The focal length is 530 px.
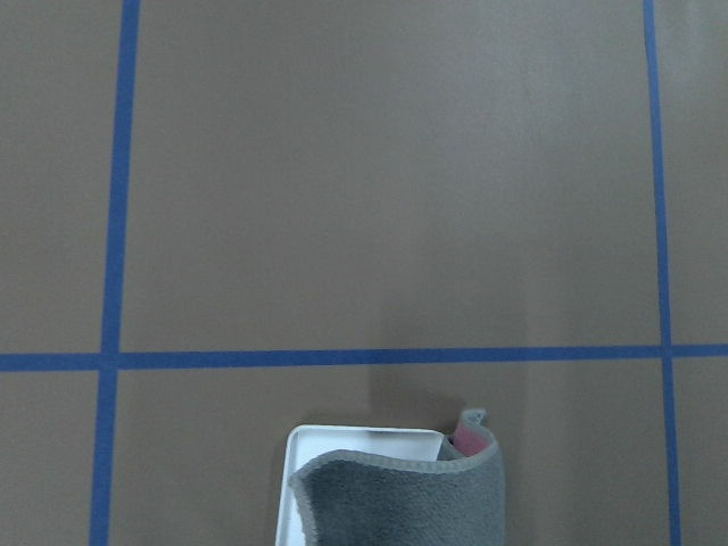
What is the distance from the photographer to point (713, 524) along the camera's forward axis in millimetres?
411

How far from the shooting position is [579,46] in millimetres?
420

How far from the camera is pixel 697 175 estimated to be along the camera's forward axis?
44.1 cm

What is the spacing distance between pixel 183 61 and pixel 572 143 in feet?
0.940

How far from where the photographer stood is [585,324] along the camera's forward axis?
39.6 cm

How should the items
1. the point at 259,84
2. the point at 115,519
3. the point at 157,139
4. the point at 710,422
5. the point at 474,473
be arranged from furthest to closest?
1. the point at 710,422
2. the point at 259,84
3. the point at 157,139
4. the point at 115,519
5. the point at 474,473

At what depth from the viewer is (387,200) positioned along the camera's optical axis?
36.1 cm

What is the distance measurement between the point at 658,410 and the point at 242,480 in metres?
0.312

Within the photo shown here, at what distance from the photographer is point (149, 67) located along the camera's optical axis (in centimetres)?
32.7

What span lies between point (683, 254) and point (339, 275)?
0.287m

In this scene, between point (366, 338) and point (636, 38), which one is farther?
point (636, 38)

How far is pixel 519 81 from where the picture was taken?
1.315 ft

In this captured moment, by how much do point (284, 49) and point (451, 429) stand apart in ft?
0.914

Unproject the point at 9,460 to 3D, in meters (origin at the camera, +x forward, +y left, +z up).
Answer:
(0.286, 0.193, -0.100)

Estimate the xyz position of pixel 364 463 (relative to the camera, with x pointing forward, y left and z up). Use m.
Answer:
(0.249, 0.000, -0.088)

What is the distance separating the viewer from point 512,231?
15.20 inches

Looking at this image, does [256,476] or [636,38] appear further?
[636,38]

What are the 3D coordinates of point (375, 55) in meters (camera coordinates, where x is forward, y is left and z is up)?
(0.370, -0.008, 0.154)

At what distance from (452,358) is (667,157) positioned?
253 mm

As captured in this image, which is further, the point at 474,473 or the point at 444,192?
the point at 444,192

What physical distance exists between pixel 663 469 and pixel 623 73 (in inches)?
12.38

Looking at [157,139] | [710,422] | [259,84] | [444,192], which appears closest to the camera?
[157,139]

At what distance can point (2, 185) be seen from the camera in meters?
0.298
